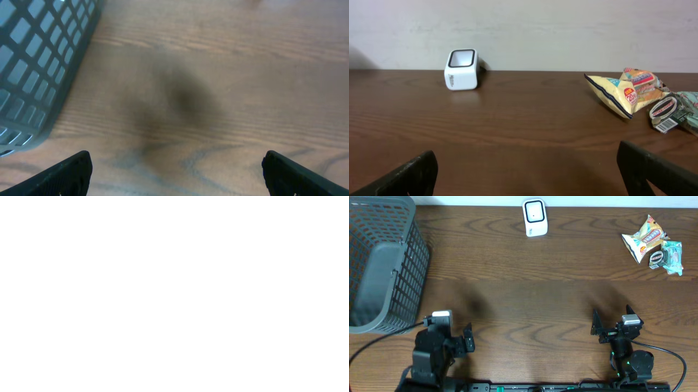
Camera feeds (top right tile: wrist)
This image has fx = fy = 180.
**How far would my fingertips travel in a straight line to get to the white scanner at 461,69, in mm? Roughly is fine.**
435 millimetres away.

